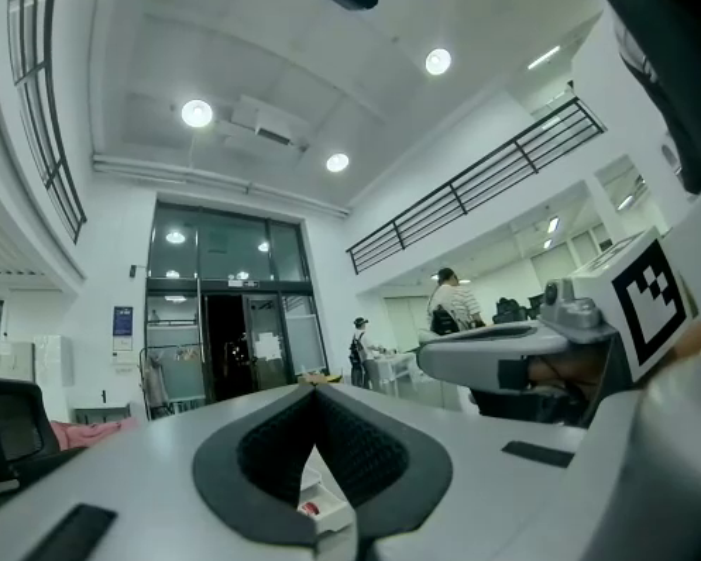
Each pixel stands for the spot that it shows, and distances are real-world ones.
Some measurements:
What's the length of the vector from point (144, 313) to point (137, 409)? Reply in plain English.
They're about 5.2ft apart.
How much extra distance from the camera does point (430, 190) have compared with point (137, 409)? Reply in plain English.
Roughly 10.1ft.
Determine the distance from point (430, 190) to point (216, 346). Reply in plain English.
Around 19.4ft.
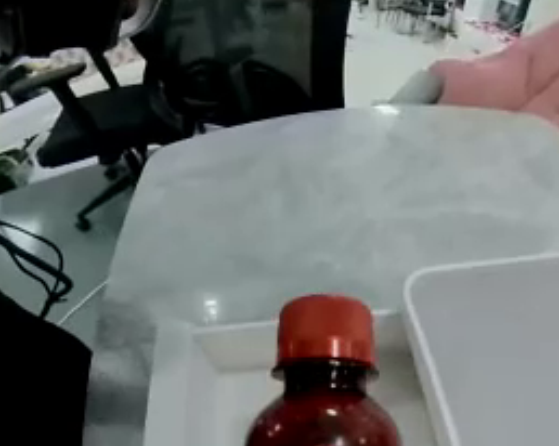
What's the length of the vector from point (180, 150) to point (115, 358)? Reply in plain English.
They're about 1.0ft apart.
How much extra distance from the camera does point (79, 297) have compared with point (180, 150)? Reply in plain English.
Roughly 3.0ft.
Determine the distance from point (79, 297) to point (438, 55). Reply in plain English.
Around 15.6ft.
